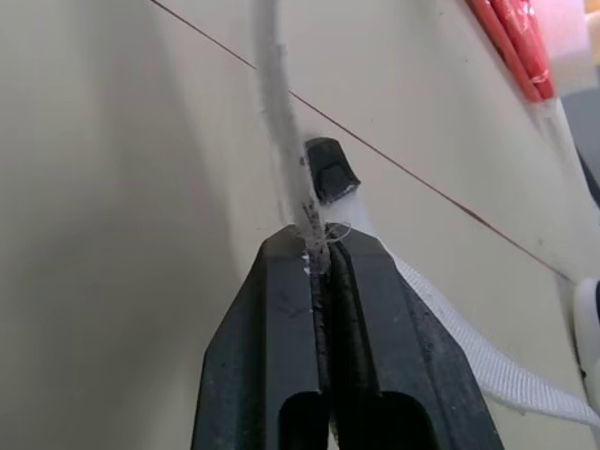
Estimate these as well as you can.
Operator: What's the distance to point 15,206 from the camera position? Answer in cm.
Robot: Estimated at 7 cm.
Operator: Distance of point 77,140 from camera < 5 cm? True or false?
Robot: false
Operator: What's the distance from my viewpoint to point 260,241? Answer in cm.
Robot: Estimated at 11 cm.
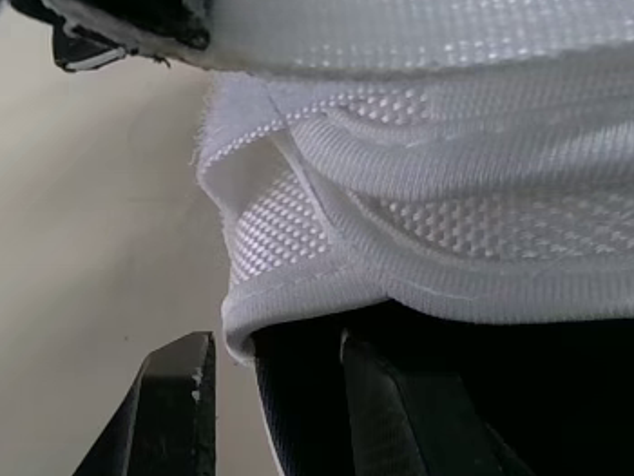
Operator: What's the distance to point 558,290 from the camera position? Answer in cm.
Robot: Estimated at 8 cm.
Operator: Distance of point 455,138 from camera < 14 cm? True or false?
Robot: true
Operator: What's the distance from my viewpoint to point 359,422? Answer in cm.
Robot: Estimated at 8 cm.
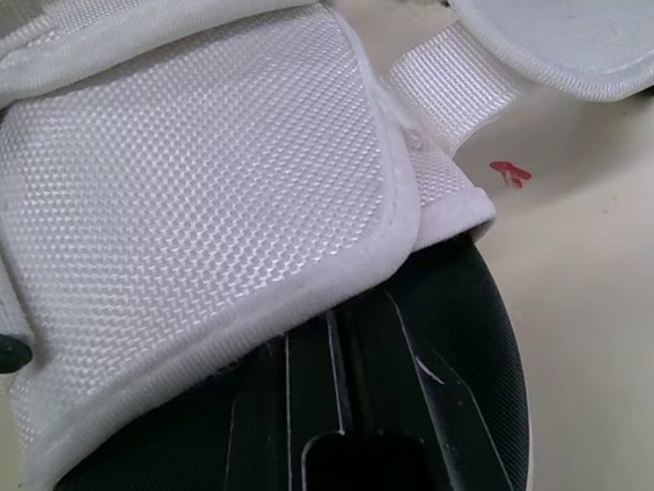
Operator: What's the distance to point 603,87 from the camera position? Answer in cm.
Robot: Estimated at 11 cm.
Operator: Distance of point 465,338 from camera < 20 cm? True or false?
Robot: true
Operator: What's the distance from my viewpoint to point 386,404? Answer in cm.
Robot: Estimated at 6 cm.
